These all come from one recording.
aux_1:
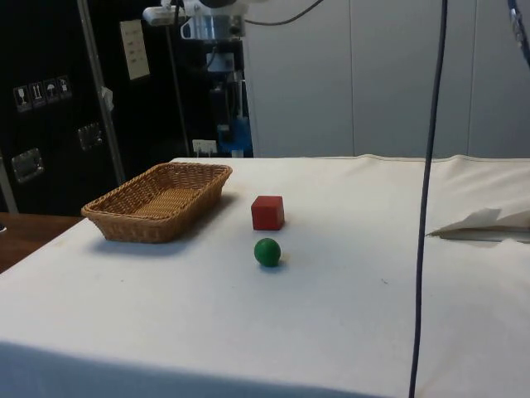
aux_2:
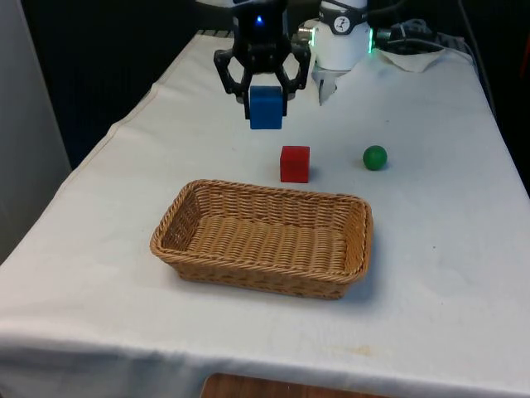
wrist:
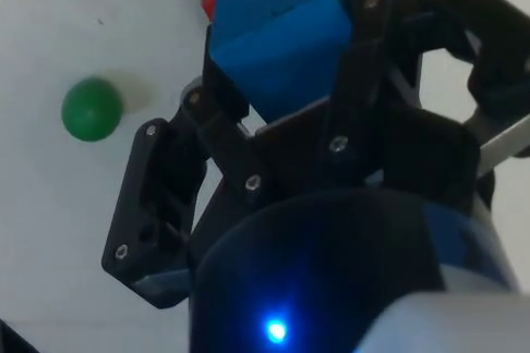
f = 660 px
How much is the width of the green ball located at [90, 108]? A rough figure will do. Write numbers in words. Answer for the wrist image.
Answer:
Forty-five millimetres
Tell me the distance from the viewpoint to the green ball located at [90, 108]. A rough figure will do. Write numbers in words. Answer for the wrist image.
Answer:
Four hundred fifty-six millimetres
